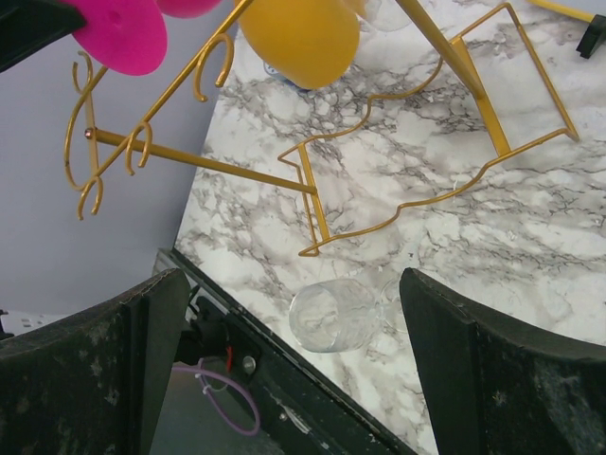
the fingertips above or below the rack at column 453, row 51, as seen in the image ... Below.
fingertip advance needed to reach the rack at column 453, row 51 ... 22.2 cm.
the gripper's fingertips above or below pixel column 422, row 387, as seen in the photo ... Above.
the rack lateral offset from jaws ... 12.7 cm to the right.
